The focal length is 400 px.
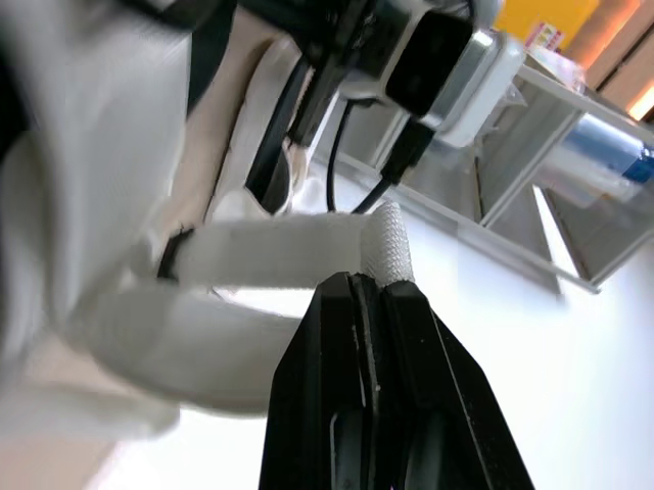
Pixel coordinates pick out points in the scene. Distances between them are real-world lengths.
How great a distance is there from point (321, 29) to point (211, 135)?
0.133 m

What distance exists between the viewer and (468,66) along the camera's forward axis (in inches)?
6.22

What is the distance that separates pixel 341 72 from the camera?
190mm

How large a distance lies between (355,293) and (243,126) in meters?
0.250

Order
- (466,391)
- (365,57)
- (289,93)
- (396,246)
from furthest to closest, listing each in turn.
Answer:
1. (289,93)
2. (365,57)
3. (396,246)
4. (466,391)

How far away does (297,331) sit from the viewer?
0.239 feet

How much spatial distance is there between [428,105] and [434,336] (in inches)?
4.97

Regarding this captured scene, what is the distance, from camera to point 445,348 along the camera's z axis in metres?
0.067

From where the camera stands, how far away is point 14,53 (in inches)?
3.84

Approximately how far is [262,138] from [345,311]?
25.6cm

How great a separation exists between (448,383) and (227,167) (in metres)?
0.296

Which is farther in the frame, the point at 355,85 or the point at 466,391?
the point at 355,85

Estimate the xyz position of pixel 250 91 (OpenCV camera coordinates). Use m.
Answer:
(-0.054, -0.110, 0.279)

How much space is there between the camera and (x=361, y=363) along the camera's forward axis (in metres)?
0.062

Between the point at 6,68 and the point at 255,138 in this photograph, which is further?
the point at 255,138

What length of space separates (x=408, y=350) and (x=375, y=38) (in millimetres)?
165

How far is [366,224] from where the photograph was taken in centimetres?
11.3

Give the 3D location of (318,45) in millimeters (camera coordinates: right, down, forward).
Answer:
(-5, -95, 187)

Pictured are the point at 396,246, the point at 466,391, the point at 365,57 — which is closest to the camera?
the point at 466,391

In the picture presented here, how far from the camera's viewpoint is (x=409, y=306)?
7.4 centimetres

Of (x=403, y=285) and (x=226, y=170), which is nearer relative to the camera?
(x=403, y=285)

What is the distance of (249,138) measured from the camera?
11.94 inches

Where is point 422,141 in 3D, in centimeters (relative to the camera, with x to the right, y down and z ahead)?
(4.4, -5.0, 18.6)
